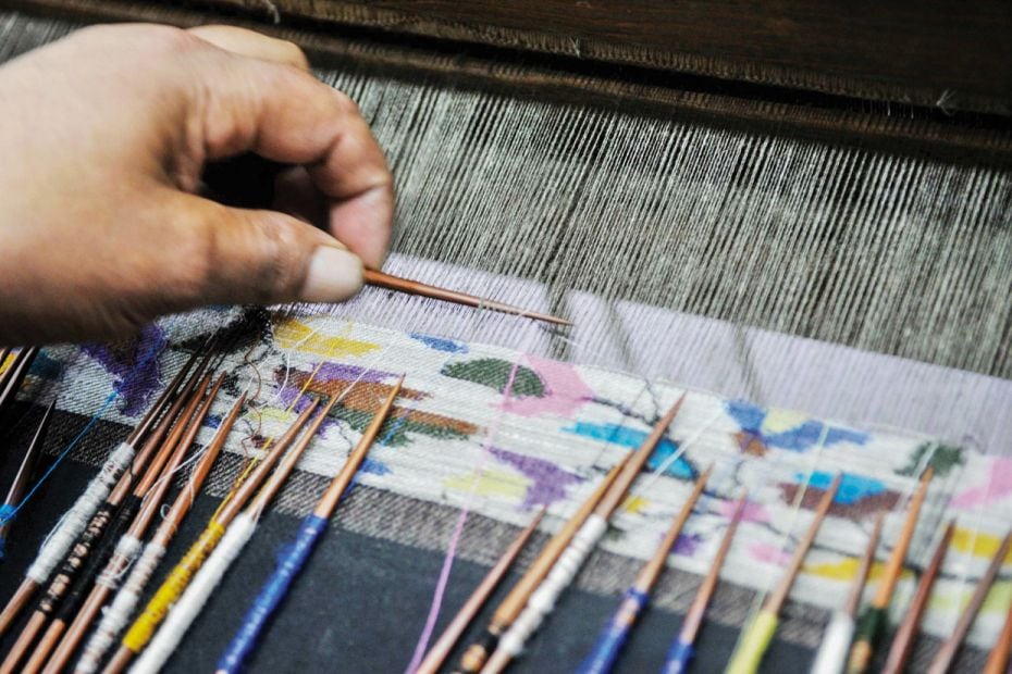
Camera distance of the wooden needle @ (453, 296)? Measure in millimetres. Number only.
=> 417
